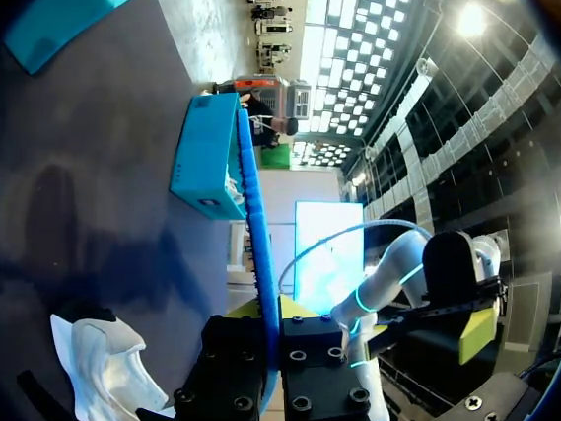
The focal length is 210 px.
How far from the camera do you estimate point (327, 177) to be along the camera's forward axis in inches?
111.75

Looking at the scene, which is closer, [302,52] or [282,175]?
[282,175]

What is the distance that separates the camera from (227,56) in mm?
3066

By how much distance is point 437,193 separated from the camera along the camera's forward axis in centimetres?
466.6

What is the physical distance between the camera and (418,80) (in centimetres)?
455.3

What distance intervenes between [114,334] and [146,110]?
0.377 meters

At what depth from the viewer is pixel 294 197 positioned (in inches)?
106.68

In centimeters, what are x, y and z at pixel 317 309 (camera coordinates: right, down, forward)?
(32.9, 84.9, 164.2)

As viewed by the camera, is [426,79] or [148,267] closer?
[148,267]

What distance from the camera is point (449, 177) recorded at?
4.326 metres

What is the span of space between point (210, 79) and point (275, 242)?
2543mm

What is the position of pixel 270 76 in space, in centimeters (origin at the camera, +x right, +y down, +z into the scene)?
(-13.6, -206.2, 272.8)

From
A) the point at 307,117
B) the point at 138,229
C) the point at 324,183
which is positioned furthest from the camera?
the point at 307,117

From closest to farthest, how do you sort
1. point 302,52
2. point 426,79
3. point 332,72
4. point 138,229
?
1. point 138,229
2. point 426,79
3. point 302,52
4. point 332,72

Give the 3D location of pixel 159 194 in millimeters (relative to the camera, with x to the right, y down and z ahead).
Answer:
(-262, -36, 397)

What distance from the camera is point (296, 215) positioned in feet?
6.120

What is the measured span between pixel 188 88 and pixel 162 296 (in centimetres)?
55.3

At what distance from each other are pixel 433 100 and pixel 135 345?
24.134 ft

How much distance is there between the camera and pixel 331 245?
5.877ft

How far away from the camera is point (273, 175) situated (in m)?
2.850

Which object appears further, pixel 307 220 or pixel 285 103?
pixel 285 103

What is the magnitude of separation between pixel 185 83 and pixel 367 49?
24.308 ft

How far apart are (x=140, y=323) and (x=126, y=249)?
5.84 inches
